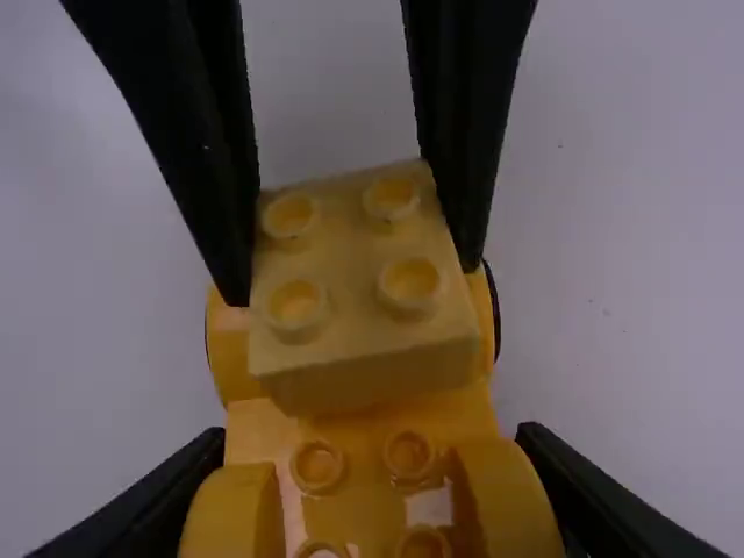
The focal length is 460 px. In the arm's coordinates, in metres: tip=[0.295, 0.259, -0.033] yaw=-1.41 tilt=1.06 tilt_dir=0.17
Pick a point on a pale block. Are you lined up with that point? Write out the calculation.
Pale block: at (355, 272)
Spot straight below the gripper: (376, 451)
Gap right in the image ≈ -0.001 m
Gap up in the image ≈ 0.017 m
Image right, in the arm's axes = (cos(yaw), sin(yaw)) = (cos(-1.41), sin(-1.41)) = (0.160, -0.987)
Image up, in the arm's axes = (-sin(yaw), cos(yaw)) = (0.987, 0.160)
Move = gap right × image right + gap up × image up = -0.001 × (0.160, -0.987) + 0.017 × (0.987, 0.160) = (0.017, 0.004) m
Target = tip + move = (0.295, 0.259) + (0.017, 0.004) = (0.312, 0.263) m
Distance to move = √(0.017² + 0.004²) = 0.017 m
Lined up (within 0.02 m)? 0.017 < 0.02, so yes
